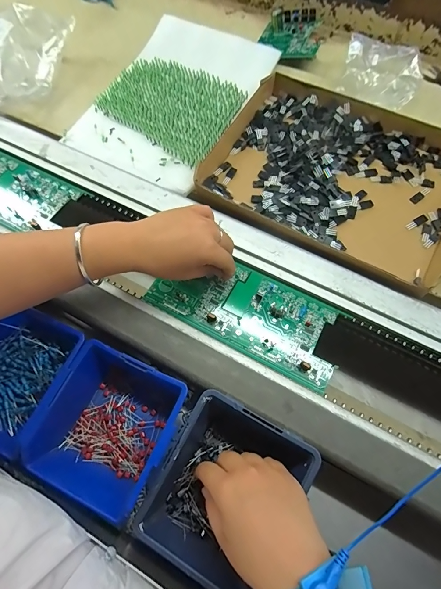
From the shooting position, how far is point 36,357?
1.184 ft

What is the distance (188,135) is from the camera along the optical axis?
1.507 ft

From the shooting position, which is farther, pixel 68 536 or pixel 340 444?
pixel 340 444

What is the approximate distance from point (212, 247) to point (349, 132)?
0.290 m

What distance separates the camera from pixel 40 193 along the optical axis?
16.98 inches

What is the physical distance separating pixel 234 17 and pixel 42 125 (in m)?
0.384

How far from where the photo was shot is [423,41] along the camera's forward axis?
496 mm

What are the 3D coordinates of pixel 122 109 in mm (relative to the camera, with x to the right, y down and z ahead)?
(-148, -278, 482)

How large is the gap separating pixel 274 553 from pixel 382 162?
1.496 feet

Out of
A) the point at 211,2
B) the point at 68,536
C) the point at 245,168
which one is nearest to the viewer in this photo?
the point at 68,536

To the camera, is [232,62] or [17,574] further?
[232,62]

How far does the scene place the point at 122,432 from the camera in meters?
0.344

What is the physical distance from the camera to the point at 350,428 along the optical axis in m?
0.298

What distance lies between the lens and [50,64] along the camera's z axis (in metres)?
0.500

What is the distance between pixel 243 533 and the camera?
0.234 metres

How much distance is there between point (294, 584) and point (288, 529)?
29 mm

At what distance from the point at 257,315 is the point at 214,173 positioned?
0.694ft

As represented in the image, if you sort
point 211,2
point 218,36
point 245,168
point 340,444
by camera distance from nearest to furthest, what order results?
point 340,444 → point 245,168 → point 218,36 → point 211,2

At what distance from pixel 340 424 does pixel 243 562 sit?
0.454ft

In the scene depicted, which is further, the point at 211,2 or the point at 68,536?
the point at 211,2

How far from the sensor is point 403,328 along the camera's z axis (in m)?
0.342

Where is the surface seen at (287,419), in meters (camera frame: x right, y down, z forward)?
(0.063, 0.117, 0.300)

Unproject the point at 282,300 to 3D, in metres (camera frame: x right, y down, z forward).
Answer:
(0.071, 0.007, 0.364)
